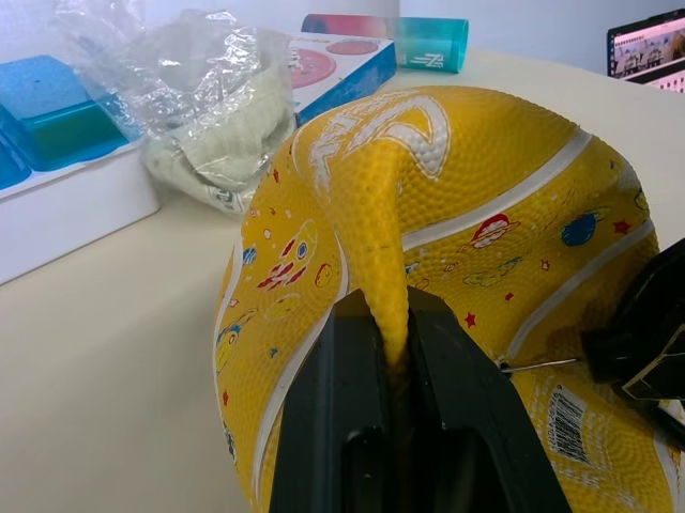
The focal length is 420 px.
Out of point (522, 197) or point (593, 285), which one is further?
point (593, 285)

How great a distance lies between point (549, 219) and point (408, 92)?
0.182 ft

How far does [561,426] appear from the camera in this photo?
13.4 cm

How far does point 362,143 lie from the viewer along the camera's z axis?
0.276ft

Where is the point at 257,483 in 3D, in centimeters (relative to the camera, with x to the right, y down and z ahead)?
(-2.0, 5.6, 10.3)

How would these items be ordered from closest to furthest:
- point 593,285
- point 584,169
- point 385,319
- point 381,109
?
point 385,319 → point 381,109 → point 584,169 → point 593,285

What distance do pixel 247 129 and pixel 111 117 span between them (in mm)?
92

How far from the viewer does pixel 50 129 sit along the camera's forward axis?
280 millimetres

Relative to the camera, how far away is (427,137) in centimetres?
8.8

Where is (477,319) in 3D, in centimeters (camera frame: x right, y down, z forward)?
(4.5, 2.1, 14.0)

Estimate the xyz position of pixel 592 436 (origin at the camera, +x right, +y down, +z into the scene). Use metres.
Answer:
(0.081, 0.059, 0.134)

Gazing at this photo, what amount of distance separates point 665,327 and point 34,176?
1.121 ft

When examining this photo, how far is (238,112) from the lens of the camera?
312 millimetres

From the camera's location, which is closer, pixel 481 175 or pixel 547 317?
pixel 481 175

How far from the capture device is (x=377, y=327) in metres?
0.073

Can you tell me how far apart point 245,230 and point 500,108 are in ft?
0.357

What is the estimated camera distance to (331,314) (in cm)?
7.7

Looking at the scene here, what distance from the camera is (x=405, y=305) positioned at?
0.075m

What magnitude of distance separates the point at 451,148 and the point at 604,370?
3.43 inches

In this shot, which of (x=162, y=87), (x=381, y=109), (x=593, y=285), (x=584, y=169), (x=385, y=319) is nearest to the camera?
(x=385, y=319)

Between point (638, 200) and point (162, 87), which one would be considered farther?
point (162, 87)

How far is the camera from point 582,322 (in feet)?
0.498

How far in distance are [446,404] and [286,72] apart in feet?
1.105
